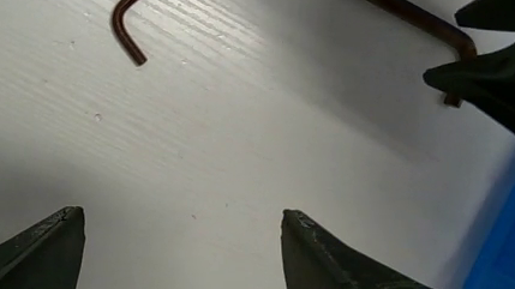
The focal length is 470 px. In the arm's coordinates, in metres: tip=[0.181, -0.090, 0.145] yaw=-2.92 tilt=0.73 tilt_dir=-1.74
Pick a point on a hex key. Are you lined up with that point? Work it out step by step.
Hex key: at (117, 20)
Spot straight below the gripper: (115, 146)
Gap right in the image ≈ 0.002 m
Gap up in the image ≈ 0.069 m
Image right, in the arm's axes = (cos(yaw), sin(yaw)) = (cos(-2.92), sin(-2.92)) = (-0.976, -0.220)
Image up, in the arm's axes = (-sin(yaw), cos(yaw)) = (0.220, -0.976)
Move = gap right × image right + gap up × image up = 0.002 × (-0.976, -0.220) + 0.069 × (0.220, -0.976) = (0.013, -0.068) m
Goal = tip + move = (0.181, -0.090) + (0.013, -0.068) = (0.194, -0.158) m
Length of the move = √(0.013² + (-0.068)²) = 0.069 m
Lined up (within 0.02 m)? 0.069 ≥ 0.02, so no
